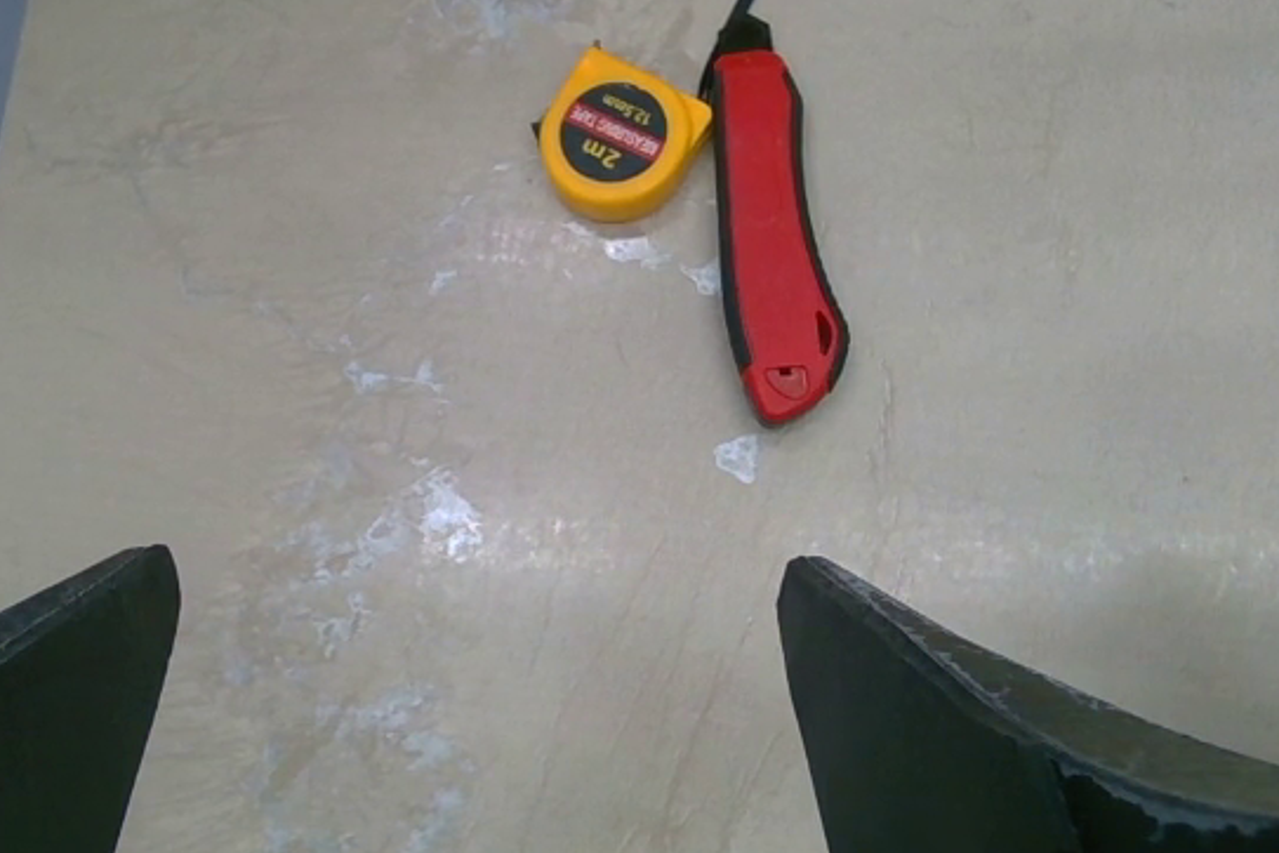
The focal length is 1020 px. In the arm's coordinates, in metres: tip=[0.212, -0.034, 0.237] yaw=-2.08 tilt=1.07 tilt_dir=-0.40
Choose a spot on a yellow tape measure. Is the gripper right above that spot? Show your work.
Yellow tape measure: pixel (620, 130)
Going straight down, the gripper lands at: (624, 609)
Offset right in the image: about 0.004 m
Offset up in the image: about 0.174 m
Image right, in the arm's axes = (cos(yaw), sin(yaw)) = (cos(-2.08), sin(-2.08)) = (-0.487, -0.873)
Image up, in the arm's axes = (-sin(yaw), cos(yaw)) = (0.873, -0.487)
Move = offset right * image right + offset up * image up = 0.004 * (-0.487, -0.873) + 0.174 * (0.873, -0.487) = (0.150, -0.088) m
Target = tip + move = (0.212, -0.034) + (0.150, -0.088) = (0.362, -0.122) m
Length of the move = sqrt(0.150^2 + (-0.088)^2) = 0.174 m
Lined up (within 0.02 m)? 0.174 >= 0.02, so no
